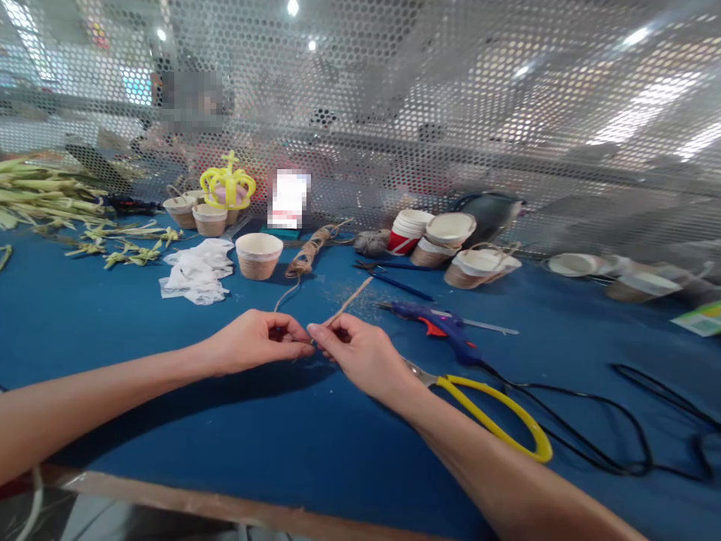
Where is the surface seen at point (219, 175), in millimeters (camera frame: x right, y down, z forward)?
(-274, -254, 411)

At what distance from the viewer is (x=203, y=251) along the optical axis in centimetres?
34.7

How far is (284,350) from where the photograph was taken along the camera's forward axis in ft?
0.694

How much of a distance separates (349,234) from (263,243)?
0.288 metres

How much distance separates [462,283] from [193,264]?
47.8 cm

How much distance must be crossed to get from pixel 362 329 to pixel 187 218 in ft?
1.464

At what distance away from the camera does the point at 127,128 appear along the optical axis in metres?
0.422

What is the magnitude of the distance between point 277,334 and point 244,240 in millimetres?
195

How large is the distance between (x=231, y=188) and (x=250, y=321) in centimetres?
36.1

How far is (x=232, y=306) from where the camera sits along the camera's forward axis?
1.014 feet

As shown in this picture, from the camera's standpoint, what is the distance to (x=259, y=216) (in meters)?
0.560

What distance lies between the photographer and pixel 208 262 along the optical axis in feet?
1.106

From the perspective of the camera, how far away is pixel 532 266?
2.381 ft

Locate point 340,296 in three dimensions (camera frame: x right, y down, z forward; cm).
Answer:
(-3.6, 5.6, 40.0)

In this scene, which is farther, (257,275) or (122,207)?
(122,207)

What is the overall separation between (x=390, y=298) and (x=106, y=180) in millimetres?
798

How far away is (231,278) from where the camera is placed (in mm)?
357

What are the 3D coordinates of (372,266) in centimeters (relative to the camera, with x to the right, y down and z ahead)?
(1.7, -1.2, 51.1)

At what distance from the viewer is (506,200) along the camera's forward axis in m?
0.534
